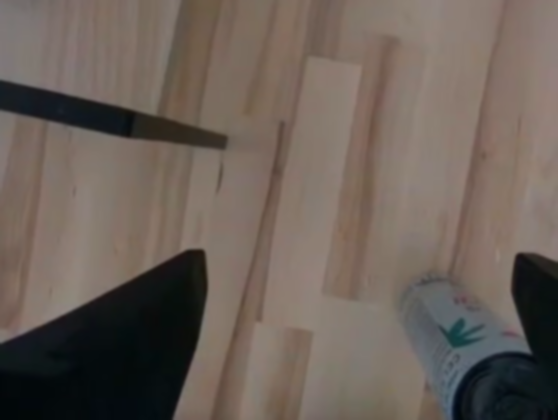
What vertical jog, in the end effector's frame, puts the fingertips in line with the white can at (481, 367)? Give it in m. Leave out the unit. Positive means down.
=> 0.089
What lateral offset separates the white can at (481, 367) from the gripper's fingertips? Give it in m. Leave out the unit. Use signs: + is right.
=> 0.057
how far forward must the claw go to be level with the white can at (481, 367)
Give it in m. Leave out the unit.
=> 0.077
